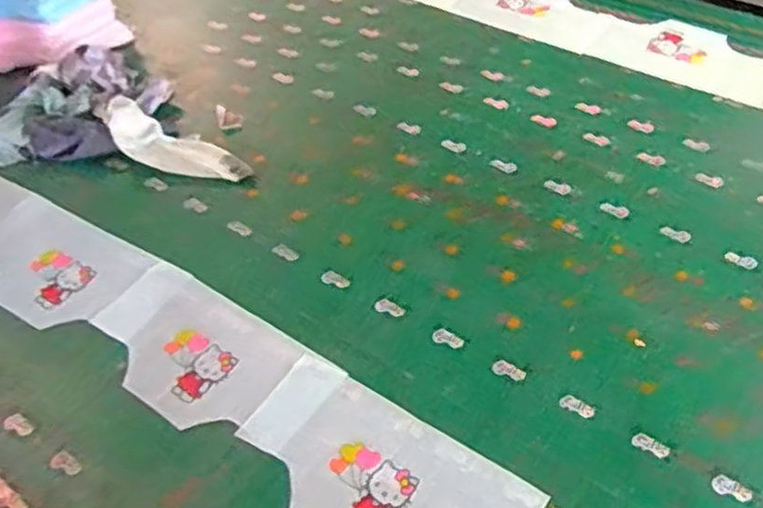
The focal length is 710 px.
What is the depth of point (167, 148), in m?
0.919
